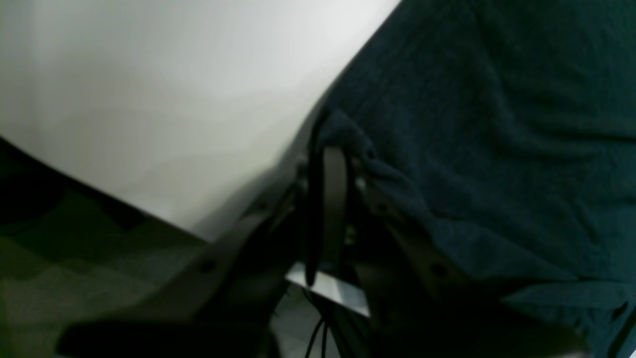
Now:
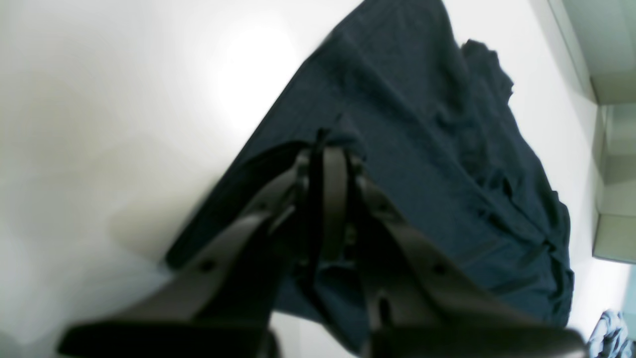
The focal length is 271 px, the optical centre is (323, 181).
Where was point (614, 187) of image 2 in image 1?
out of view
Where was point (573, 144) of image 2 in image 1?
out of view
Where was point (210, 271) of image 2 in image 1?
on the gripper
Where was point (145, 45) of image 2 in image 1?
out of view
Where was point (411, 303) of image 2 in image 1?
on the gripper
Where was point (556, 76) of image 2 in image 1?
out of view
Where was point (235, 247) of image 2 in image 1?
on the gripper
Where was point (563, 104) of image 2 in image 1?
out of view
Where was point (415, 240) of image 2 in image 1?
on the gripper
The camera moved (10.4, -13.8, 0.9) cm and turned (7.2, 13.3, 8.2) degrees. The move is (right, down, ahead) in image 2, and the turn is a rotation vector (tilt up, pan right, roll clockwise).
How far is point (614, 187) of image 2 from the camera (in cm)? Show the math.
In image 1: out of view, so can't triangulate
Estimated depth ≈ 60.8 cm
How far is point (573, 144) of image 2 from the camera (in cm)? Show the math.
In image 1: out of view, so can't triangulate
Estimated depth ≈ 49.8 cm
